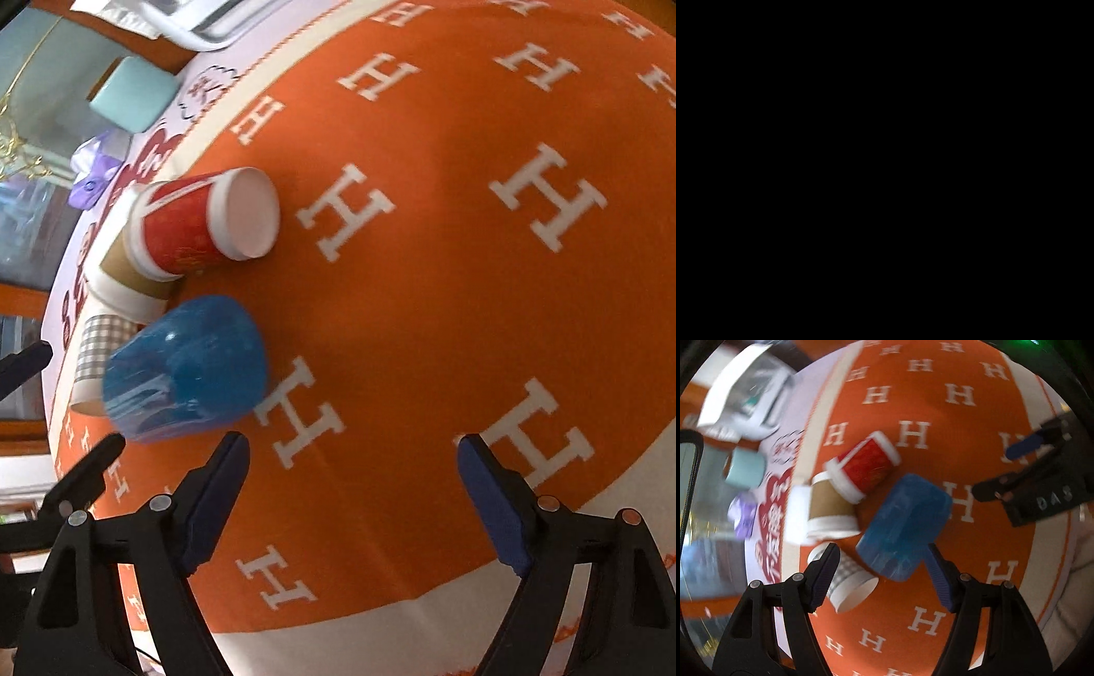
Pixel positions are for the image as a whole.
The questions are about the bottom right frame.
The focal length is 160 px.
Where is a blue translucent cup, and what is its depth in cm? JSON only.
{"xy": [905, 526], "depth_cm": 16.1}
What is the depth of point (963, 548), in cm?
18.1
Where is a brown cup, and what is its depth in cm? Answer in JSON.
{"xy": [830, 508], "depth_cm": 19.3}
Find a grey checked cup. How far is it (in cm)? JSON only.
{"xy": [848, 580], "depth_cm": 17.2}
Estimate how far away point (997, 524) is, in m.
0.165
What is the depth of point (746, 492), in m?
0.411
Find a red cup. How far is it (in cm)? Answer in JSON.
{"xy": [868, 467], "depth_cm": 18.2}
